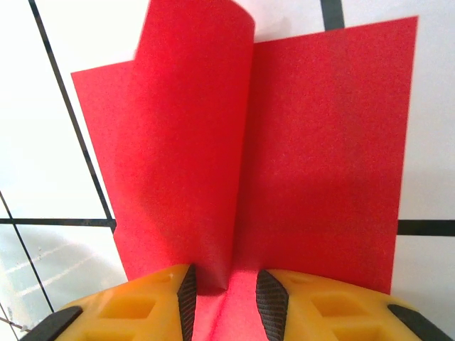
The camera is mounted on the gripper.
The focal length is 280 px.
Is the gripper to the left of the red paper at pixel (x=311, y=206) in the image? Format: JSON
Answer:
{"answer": true}
